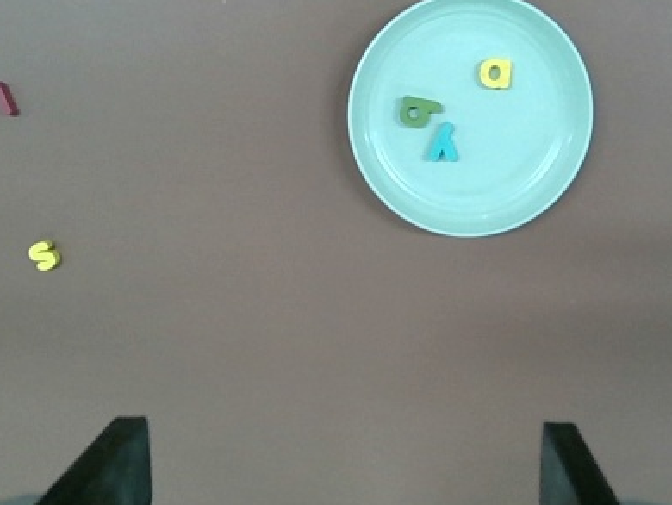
At what distance from the camera does the point at x=464, y=145 appear? (Unit: centimeters) Tell me briefly. -> 55.0 centimetres or so.
If I'm looking through this camera, how far away is the point at x=540, y=207? (Unit: centimeters) Tell me briefly. -> I'd say 54.2 centimetres.
please estimate depth for the point at x=397, y=381
(Unit: centimeters) Tell me briefly. -> Estimated at 62.1 centimetres.
What depth does the camera see the point at x=87, y=424 at? (Unit: centimeters) Tell me briefly. -> The depth is 65.9 centimetres.
Check whether the distance from the camera to the point at x=200, y=243 exceeds 30 centimetres. Reply YES or NO. -> YES
